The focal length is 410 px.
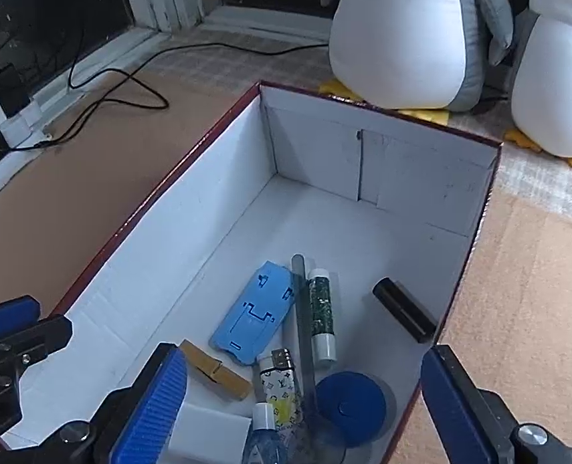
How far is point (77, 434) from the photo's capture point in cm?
7.3

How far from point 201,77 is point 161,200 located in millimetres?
333

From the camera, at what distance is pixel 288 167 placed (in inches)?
14.52

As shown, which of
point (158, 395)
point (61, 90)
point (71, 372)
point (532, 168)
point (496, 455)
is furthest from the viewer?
point (61, 90)

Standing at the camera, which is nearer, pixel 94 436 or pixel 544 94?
pixel 94 436

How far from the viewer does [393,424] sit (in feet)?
0.777

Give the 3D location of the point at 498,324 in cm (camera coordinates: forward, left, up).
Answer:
(27.0, -15.5, -6.8)

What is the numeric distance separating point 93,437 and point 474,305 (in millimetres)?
278

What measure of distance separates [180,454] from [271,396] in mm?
70

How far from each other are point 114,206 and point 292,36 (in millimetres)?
367

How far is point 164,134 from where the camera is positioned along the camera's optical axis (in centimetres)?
45.2

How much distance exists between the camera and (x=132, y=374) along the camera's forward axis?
0.277 meters

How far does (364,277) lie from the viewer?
0.308 metres

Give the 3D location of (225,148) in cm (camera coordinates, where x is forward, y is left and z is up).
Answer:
(29.8, 4.5, 6.1)

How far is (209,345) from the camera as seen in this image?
287 millimetres

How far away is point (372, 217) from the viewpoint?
13.45 inches

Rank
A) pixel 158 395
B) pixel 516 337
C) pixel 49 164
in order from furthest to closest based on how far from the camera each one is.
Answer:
pixel 49 164, pixel 516 337, pixel 158 395

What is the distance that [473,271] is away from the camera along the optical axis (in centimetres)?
30.0

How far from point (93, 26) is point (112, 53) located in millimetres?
61

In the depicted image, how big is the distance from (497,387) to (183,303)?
0.239 metres

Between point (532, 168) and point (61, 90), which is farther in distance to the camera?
point (61, 90)

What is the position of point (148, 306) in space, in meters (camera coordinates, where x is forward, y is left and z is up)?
(0.282, 0.099, -0.053)

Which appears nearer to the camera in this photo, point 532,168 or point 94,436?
point 94,436
